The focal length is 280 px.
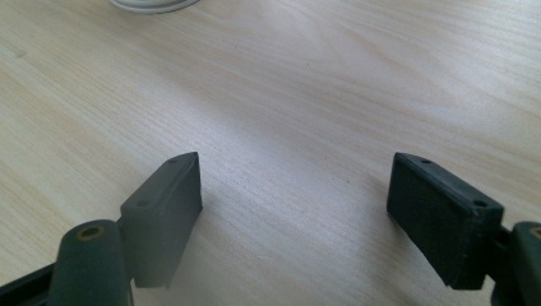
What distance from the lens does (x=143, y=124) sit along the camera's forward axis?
0.412 ft

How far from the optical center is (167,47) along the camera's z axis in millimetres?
148

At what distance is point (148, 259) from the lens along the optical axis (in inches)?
2.58

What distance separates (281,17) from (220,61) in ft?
0.154

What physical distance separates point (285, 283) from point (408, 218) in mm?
45

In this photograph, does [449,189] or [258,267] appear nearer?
[449,189]

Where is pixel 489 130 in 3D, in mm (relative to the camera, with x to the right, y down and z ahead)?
(95, -10, 120)

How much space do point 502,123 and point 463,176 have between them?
3.5 centimetres

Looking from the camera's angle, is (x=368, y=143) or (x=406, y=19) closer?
(x=368, y=143)

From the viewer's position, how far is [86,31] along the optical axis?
6.17 inches

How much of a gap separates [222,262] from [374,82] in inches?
4.14

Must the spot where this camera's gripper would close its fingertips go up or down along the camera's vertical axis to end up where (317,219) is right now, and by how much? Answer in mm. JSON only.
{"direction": "down", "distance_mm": 19}

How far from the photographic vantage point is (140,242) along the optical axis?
64mm

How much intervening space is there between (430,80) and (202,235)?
125mm

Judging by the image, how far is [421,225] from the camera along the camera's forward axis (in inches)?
2.94

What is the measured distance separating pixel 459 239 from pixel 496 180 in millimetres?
67

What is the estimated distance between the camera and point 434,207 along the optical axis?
7.0cm

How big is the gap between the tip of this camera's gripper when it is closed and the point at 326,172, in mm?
14

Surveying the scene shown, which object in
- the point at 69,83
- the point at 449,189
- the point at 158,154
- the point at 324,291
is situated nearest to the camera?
the point at 449,189

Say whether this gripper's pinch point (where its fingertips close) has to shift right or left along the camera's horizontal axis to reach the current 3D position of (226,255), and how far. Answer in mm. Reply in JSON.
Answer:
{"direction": "left", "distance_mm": 24}

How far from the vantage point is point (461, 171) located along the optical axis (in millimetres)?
111

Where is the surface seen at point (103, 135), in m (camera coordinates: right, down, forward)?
(-0.074, -0.008, 0.123)

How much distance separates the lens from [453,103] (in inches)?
4.98

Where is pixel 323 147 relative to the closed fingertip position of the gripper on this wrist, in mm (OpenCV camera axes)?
(14, -9, 5)

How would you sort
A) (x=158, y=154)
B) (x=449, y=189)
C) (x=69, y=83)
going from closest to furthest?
(x=449, y=189) < (x=158, y=154) < (x=69, y=83)

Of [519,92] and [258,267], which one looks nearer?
[258,267]

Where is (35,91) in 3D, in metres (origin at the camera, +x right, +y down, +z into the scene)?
(-0.117, -0.031, 0.136)
